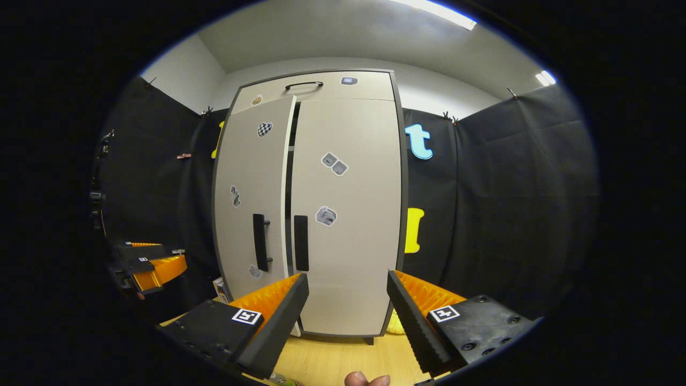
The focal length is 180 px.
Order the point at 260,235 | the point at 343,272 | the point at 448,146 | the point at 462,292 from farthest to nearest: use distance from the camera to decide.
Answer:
the point at 448,146, the point at 462,292, the point at 343,272, the point at 260,235

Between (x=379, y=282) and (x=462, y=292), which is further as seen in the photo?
(x=462, y=292)

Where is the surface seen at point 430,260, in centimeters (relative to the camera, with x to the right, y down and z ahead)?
(58.1, 47.9, 97.4)

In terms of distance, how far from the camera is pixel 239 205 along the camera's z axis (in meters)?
0.319

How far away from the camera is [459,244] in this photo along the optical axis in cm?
90.5

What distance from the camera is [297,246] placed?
337 mm

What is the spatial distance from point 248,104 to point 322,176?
0.387 m

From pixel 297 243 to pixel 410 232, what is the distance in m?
0.822

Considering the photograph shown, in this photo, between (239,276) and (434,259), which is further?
(434,259)

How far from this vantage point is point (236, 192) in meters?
0.324

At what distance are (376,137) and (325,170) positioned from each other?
14.6 centimetres

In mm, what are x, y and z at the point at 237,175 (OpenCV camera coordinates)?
(-235, -55, 325)

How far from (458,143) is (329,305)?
130.3cm

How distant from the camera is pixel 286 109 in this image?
273 mm

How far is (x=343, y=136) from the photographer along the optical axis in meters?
0.369

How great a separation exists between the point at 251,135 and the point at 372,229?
353 millimetres

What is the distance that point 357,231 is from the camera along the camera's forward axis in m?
0.363

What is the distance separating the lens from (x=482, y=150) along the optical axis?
770mm

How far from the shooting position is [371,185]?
0.367 meters

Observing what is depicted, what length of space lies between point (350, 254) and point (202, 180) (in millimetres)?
1018

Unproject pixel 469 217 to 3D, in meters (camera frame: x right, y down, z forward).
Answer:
(0.786, 0.144, 0.858)

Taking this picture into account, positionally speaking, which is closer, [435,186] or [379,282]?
[379,282]

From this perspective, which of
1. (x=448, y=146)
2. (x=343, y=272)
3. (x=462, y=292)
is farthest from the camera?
(x=448, y=146)
